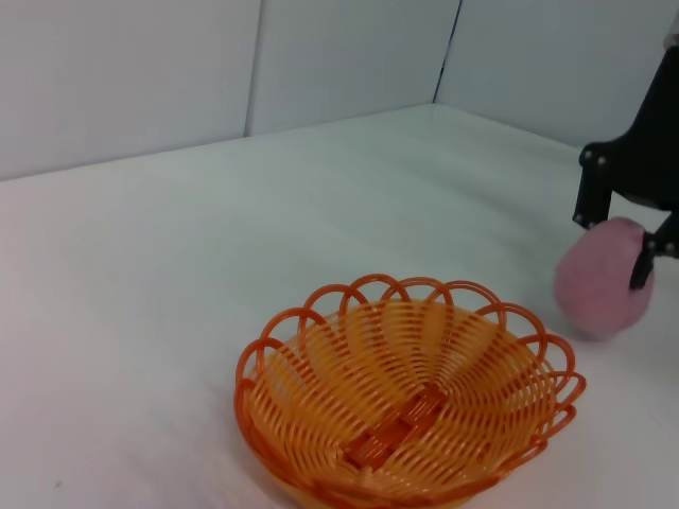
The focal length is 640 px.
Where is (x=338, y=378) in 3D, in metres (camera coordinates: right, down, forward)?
(0.003, 0.056, 0.298)

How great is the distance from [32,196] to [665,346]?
416 mm

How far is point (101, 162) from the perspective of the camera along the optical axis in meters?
0.494

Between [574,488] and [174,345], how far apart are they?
0.636 feet

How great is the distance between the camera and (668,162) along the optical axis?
0.335 meters

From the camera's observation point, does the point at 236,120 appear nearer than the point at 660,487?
No

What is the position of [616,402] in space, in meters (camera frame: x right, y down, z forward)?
(0.150, 0.077, 0.345)

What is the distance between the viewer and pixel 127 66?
0.474m

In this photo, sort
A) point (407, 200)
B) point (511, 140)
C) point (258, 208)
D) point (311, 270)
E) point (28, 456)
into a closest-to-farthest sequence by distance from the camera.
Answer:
point (28, 456), point (311, 270), point (258, 208), point (407, 200), point (511, 140)

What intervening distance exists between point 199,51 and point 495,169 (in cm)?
32.4

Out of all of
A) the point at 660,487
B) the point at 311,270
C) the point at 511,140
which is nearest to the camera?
the point at 660,487

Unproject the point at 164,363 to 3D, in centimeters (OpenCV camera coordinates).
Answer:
(-7.8, 5.0, 30.4)

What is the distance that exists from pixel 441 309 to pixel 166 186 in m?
0.244

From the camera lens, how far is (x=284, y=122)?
64.6 centimetres

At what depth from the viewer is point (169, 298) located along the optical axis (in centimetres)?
35.2

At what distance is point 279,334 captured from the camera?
0.340 m

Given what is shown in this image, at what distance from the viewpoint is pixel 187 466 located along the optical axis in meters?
0.253

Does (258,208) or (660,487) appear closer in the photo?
(660,487)

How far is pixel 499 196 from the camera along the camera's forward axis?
598 mm

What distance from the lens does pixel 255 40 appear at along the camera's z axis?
565 mm

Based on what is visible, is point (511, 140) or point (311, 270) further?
point (511, 140)

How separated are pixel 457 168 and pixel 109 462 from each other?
48.7 cm

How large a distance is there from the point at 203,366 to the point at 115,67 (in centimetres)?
26.3
